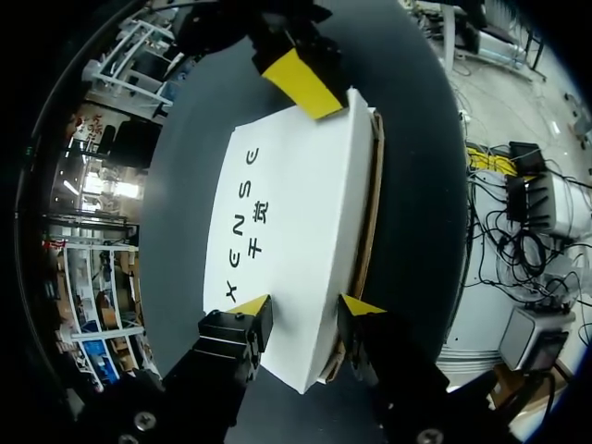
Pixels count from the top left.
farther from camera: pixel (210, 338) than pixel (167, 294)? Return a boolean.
False

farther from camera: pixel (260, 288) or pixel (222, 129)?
Pixel (222, 129).

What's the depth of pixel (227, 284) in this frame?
Approximately 14.5 centimeters.

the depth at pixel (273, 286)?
Approximately 11.5 centimeters.

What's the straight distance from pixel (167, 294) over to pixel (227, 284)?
Approximately 29.2 centimeters.

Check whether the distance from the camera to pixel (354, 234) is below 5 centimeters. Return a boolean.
False

